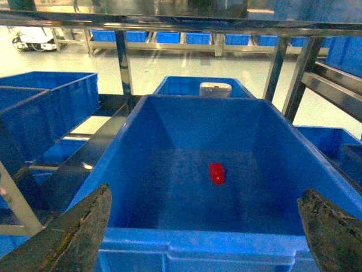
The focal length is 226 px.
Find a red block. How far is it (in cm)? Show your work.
Location: (216, 173)
Opposite edges: (216, 162), (218, 184)
Apparent size = √((218 − 216)² + (184 − 162)²) = 22 px
True size ≈ 5.7 cm
Depth = focal length × true size / apparent size = 226 × 5.7 / 22 = 58.6 cm
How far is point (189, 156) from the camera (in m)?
0.676
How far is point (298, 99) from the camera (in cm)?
99.8
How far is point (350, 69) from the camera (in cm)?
86.1
